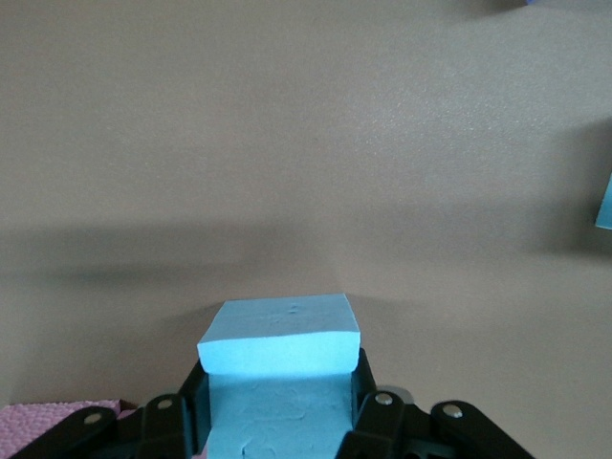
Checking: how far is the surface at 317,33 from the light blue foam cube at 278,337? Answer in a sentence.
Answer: It comes to 13.5 centimeters.
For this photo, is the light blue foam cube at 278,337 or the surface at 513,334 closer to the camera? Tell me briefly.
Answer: Going with the light blue foam cube at 278,337.
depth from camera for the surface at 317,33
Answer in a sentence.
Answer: I'd estimate 17.0 centimeters.
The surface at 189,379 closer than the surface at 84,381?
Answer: Yes
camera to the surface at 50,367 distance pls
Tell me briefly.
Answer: Around 19.3 centimeters.
